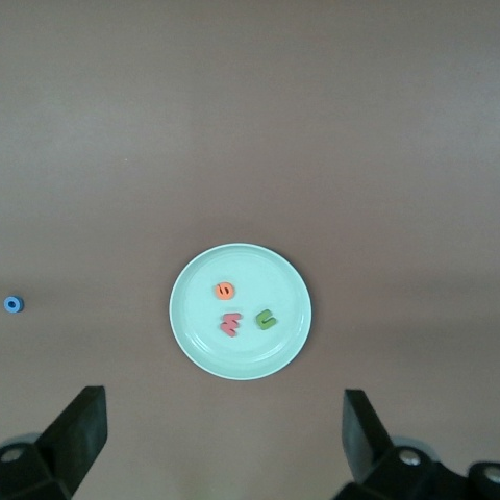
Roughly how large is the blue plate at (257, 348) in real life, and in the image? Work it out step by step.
Physical span ≈ 19.7 cm
Edges: (170, 311), (310, 311)
Span in the image = 310 - 170 = 140 px
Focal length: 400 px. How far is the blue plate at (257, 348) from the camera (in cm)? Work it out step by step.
Depth = focal length × physical span / span in the image = 400 × 19.7 / 140 = 56.3 cm
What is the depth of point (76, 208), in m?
0.574
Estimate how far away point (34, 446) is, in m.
0.112
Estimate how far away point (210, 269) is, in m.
0.571
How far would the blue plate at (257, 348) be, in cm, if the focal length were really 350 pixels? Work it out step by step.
Depth = focal length × physical span / span in the image = 350 × 19.7 / 140 = 49.2 cm
